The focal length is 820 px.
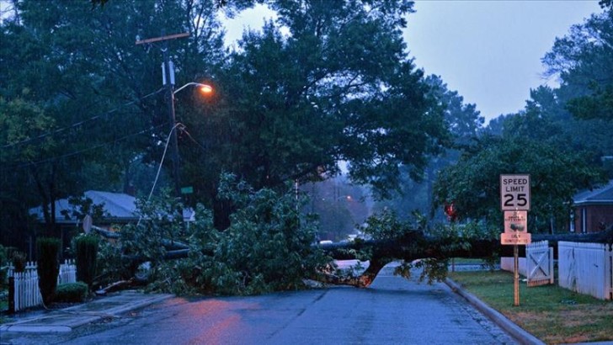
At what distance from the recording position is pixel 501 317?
16250mm

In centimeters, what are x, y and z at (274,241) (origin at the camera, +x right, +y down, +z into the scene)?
(-96, 208, 2477)

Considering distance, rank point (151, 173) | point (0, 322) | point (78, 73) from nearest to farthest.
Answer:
point (0, 322)
point (78, 73)
point (151, 173)

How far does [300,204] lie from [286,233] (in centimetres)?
125

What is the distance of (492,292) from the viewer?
2230 centimetres

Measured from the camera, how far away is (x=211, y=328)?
14.8 meters

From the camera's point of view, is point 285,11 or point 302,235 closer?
point 302,235

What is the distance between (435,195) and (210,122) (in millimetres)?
12113

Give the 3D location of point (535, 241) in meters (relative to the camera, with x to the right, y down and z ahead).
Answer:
(7.37, 2.23, 26.27)

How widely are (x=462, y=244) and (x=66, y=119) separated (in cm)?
2248

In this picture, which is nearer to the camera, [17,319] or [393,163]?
[17,319]

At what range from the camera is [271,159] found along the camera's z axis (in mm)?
40906

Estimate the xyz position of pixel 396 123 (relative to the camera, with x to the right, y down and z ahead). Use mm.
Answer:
(4597, -2525, 41906)

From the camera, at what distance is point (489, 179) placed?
30.9 metres

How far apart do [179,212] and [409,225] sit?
26.8 ft

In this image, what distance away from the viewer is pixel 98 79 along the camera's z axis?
141ft

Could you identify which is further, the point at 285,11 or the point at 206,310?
the point at 285,11

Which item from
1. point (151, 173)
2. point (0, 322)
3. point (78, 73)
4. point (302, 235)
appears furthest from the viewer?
point (151, 173)

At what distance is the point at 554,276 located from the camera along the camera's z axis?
26.5 m

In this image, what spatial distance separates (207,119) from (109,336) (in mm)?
26443

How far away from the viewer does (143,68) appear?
41.0 meters

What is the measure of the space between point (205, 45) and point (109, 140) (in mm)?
7579

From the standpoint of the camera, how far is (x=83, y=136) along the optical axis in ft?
130
